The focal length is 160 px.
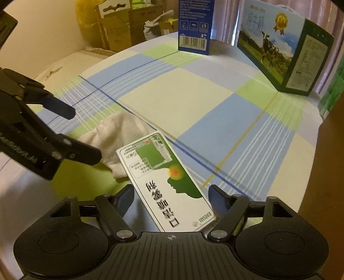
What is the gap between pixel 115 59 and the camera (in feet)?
1.257

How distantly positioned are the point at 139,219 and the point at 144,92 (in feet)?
0.736

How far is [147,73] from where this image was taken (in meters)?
0.332

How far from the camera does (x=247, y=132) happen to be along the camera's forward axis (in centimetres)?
23.6

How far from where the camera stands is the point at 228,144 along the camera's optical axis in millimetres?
223

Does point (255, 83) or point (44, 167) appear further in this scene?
point (255, 83)

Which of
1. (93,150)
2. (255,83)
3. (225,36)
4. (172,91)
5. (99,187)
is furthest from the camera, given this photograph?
(225,36)

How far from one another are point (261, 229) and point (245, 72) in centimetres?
39.8

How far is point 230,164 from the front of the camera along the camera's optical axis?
0.673ft

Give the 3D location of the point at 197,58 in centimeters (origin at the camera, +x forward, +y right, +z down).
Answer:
(37.8, 7.0, -24.4)

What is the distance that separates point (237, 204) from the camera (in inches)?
3.26

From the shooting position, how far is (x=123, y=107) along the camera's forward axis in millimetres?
270

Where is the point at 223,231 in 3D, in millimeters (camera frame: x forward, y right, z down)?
(59, 22, 35)

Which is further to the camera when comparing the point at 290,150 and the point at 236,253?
the point at 290,150

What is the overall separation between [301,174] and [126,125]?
269 millimetres

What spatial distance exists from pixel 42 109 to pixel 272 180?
0.474 metres

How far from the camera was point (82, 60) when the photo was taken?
3.400 ft
